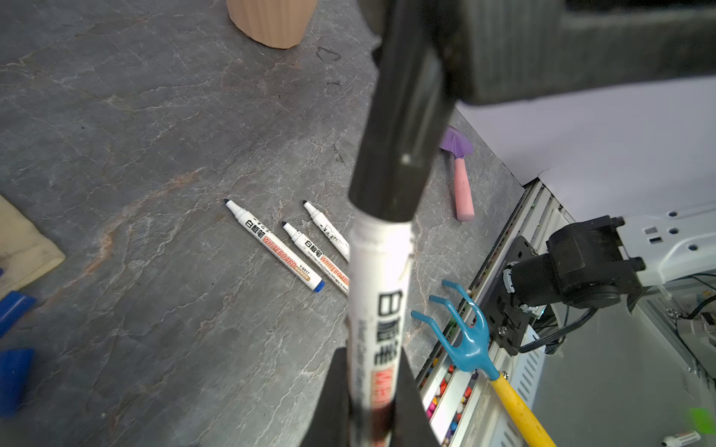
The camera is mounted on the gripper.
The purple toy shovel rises 1 inch from the table.
